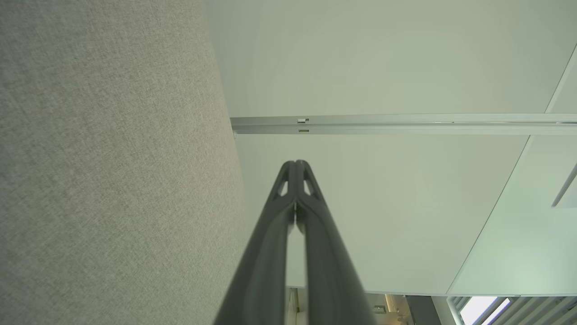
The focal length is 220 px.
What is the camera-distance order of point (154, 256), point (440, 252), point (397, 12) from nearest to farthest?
point (154, 256)
point (397, 12)
point (440, 252)

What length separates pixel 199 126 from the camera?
28.9 centimetres

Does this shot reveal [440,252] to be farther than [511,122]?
Yes

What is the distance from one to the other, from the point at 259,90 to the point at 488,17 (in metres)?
0.553

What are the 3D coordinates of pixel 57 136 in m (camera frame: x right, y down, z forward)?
(-0.138, -0.012, 0.125)

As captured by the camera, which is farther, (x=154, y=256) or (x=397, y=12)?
(x=397, y=12)

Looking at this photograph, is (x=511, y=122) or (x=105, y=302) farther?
(x=511, y=122)

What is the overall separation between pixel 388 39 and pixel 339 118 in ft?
0.730

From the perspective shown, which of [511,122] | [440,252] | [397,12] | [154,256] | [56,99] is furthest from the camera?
[440,252]

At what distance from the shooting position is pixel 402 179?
27.84 inches

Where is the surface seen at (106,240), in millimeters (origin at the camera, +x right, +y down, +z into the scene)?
(-134, 61, 157)

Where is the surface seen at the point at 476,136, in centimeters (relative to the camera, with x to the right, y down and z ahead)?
(52.7, -5.8, 60.1)

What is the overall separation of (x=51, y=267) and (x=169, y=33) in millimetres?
225

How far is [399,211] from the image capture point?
77.1 centimetres

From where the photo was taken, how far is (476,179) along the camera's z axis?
0.668m

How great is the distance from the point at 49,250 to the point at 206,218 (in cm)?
18.8

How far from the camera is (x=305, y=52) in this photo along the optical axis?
545 millimetres

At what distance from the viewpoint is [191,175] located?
0.267 m

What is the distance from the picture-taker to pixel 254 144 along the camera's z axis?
723 mm

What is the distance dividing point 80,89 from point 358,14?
53.0 centimetres

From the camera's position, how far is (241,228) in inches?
17.37

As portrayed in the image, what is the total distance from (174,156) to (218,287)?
0.746 feet

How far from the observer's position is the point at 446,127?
602 millimetres
